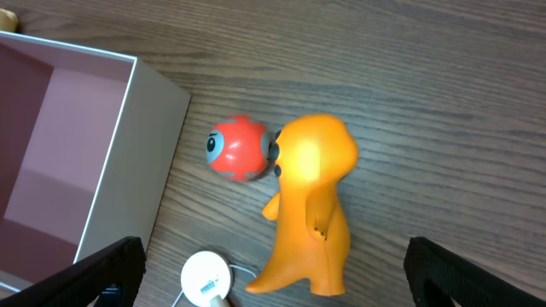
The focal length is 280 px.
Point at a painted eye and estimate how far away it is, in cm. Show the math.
Location: (215, 141)
Opposite edges: (215, 130), (215, 159)
Size in the image = 159 - 130 = 29 px
True size ≈ 2.4 cm
Distance from the camera = focal length · true size / size in the image = 280 · 2.4 / 29 = 23.2 cm
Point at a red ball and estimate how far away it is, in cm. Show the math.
Location: (237, 143)
Opposite edges: (238, 115), (238, 180)
Size in the image = 180 - 115 = 65 px
True size ≈ 5.5 cm
Distance from the camera = focal length · true size / size in the image = 280 · 5.5 / 65 = 23.7 cm
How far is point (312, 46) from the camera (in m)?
0.283
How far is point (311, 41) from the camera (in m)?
0.284
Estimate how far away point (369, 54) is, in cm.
27.2
